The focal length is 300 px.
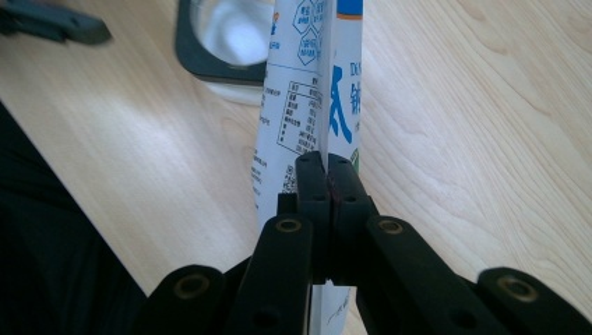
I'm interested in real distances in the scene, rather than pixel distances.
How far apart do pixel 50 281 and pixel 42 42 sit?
0.696 feet

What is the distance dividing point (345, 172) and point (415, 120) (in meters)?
0.182

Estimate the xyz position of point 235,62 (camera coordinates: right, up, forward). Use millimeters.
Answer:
(-34, 60, 172)

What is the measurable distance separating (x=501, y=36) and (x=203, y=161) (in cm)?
26.9

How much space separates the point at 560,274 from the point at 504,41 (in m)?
0.204

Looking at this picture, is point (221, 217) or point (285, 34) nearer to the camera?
point (285, 34)

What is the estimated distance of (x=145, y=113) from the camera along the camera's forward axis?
0.809ft

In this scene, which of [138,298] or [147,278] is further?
[138,298]

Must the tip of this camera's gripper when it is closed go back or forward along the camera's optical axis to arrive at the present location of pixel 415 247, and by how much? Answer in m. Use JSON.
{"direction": "back", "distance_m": 0.047}

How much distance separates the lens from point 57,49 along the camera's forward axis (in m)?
0.244

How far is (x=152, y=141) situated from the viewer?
0.811 feet

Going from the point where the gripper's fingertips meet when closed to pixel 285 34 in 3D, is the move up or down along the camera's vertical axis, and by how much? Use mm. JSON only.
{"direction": "up", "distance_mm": 67}

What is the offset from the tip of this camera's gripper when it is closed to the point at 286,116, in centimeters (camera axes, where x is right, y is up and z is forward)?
(-1.3, 3.0, 2.7)

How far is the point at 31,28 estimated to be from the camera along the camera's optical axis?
0.495ft

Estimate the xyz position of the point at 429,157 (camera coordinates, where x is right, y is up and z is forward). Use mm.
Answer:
(112, 9, 253)

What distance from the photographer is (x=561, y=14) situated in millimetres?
252

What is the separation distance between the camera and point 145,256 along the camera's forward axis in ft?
0.817

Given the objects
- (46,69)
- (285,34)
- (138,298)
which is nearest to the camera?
(285,34)

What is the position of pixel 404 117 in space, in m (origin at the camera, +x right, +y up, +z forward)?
(0.090, 0.041, 0.251)

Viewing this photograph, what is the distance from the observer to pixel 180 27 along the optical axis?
0.165m

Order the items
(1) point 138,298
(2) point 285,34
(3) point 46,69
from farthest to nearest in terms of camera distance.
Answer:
(1) point 138,298 > (3) point 46,69 > (2) point 285,34

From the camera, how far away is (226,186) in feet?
0.817

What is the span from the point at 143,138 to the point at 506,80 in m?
0.305

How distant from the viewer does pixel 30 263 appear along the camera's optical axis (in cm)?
28.0

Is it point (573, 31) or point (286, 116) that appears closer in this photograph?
point (286, 116)

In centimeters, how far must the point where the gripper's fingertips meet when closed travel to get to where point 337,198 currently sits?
3.2

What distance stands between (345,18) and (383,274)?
92mm
